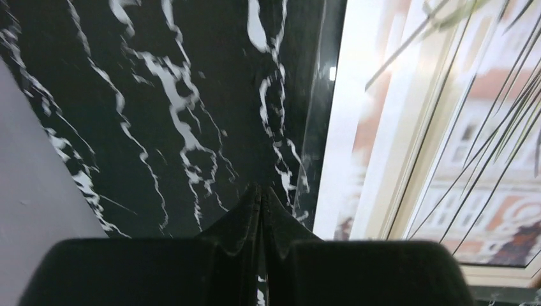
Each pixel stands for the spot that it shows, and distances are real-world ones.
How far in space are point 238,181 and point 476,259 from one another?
0.659ft

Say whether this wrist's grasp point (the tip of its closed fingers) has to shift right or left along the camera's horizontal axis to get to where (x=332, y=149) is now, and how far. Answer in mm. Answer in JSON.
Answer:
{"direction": "right", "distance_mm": 44}

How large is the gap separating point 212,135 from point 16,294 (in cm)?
16.3

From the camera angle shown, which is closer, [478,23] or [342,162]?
[478,23]

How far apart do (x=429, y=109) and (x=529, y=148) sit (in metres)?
0.067

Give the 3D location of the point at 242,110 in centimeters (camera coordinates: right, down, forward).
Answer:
(-1.4, -2.7, 16.4)

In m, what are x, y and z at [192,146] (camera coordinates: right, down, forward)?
(-0.048, -0.006, 0.180)

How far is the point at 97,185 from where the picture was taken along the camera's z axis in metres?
0.206

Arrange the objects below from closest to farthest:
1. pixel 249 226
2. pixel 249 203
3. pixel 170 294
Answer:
1. pixel 170 294
2. pixel 249 226
3. pixel 249 203

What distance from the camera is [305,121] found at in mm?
165

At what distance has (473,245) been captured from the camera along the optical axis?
8.21 inches

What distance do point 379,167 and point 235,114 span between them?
9.8 cm

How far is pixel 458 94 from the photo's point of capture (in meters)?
0.146

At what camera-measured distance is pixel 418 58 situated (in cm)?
13.9

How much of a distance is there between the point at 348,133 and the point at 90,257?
0.155 meters

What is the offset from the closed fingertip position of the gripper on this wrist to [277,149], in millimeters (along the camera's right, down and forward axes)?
(10, -22, 28)

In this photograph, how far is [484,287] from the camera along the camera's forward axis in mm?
242

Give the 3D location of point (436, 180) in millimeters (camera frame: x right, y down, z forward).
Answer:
(111, 16, 178)

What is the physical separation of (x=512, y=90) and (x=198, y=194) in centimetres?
19.9

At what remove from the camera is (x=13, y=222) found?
6.89 inches

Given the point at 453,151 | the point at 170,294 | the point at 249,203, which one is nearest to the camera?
the point at 170,294

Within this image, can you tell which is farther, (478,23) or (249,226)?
(478,23)

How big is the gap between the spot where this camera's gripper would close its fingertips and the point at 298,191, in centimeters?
5.3

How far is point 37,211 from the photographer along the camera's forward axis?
0.622 ft

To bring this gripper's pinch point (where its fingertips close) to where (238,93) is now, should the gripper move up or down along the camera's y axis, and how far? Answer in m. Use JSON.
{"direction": "up", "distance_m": 0.053}

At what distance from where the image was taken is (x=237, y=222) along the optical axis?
0.091 metres

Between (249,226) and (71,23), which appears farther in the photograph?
(71,23)
